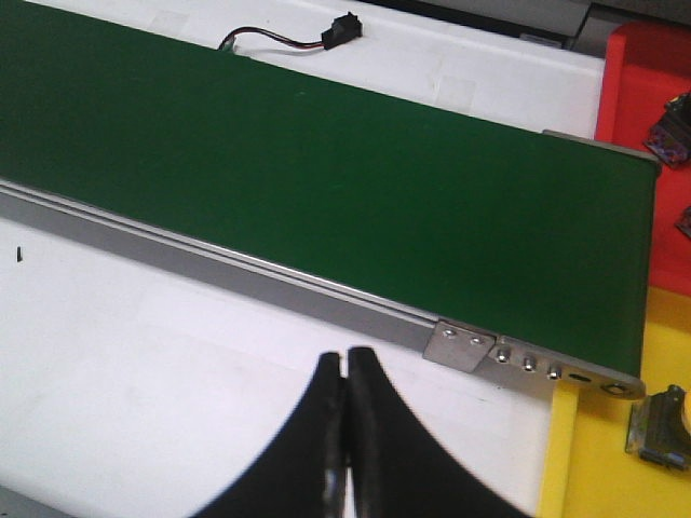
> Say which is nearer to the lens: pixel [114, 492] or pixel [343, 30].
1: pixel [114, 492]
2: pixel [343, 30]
1
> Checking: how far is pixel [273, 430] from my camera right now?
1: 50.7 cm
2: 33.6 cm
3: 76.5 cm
2
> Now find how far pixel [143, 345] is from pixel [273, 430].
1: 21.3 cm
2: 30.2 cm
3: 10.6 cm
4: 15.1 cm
3
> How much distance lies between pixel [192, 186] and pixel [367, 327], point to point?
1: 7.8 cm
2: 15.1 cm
2
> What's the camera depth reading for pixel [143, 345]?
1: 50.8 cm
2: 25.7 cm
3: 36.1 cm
3
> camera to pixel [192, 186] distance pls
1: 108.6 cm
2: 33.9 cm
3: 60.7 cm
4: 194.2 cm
2
